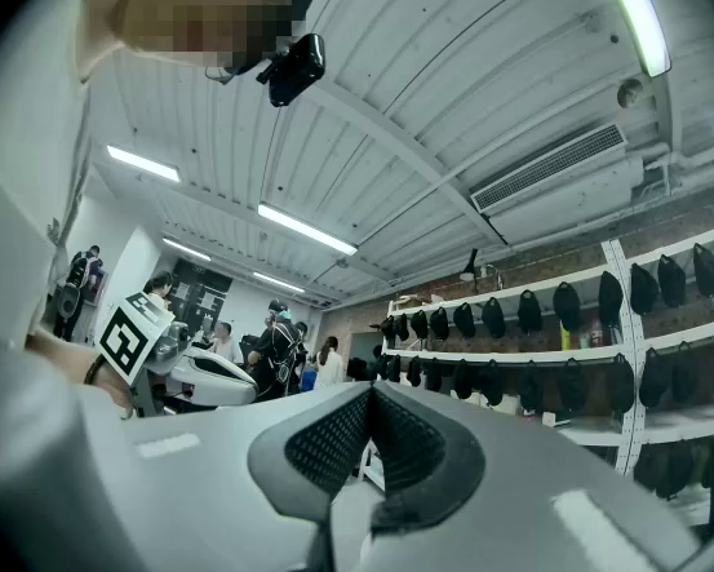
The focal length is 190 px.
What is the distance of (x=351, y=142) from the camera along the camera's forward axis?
1.402 meters

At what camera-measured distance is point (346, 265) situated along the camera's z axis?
272.3cm

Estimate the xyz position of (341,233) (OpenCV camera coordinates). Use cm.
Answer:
(-22.0, -73.5, 264.5)

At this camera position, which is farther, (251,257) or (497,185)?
(251,257)

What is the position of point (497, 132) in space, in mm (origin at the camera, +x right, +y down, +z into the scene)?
(999, -1127, 972)

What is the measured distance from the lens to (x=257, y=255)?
13.201 feet

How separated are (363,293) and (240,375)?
406.5 centimetres

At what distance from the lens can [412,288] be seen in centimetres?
294.4

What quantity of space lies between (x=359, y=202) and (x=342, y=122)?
2.898ft

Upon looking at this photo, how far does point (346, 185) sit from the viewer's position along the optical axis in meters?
1.853

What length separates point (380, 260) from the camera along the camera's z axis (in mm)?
3169

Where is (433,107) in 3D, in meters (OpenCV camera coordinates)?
(0.497, -1.227, 0.984)

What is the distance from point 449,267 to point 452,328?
748mm

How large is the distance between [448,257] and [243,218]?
9.665 feet

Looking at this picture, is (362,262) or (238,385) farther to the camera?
(362,262)

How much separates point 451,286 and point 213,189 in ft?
11.221

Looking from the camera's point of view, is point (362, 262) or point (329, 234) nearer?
point (329, 234)

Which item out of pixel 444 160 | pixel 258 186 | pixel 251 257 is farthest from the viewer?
pixel 251 257

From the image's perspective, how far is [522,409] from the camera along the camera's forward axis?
821mm

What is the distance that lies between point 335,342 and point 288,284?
2321 millimetres

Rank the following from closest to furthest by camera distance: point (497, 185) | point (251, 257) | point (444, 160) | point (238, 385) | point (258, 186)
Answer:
1. point (238, 385)
2. point (497, 185)
3. point (444, 160)
4. point (258, 186)
5. point (251, 257)

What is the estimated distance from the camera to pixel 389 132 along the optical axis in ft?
3.560

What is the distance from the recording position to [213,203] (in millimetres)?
2266
